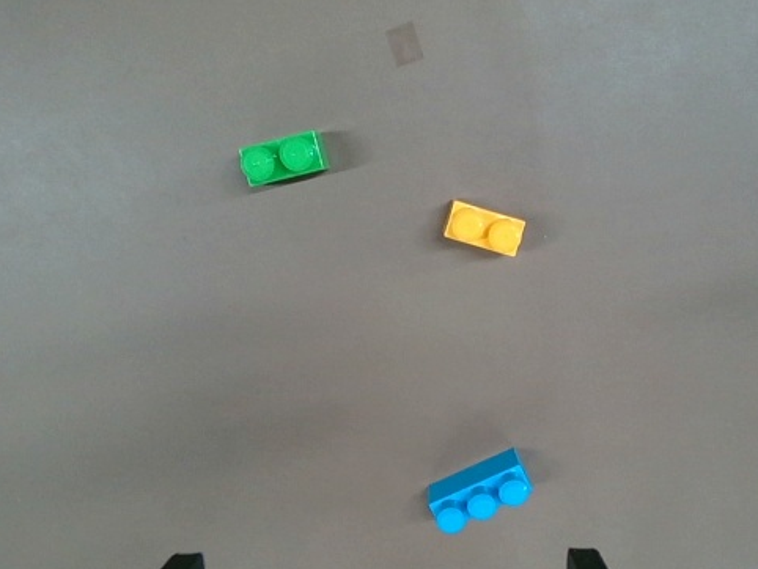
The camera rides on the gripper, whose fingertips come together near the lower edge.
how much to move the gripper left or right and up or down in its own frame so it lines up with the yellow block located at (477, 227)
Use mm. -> 50 millimetres right, 118 millimetres up
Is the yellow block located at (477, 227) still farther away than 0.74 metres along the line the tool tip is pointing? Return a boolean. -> false
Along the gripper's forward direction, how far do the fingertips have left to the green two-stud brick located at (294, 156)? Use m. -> 0.322 metres
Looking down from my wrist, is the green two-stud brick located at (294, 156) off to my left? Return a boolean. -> true
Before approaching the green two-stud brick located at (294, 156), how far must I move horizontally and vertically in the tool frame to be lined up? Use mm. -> 93 millimetres left, 171 millimetres up
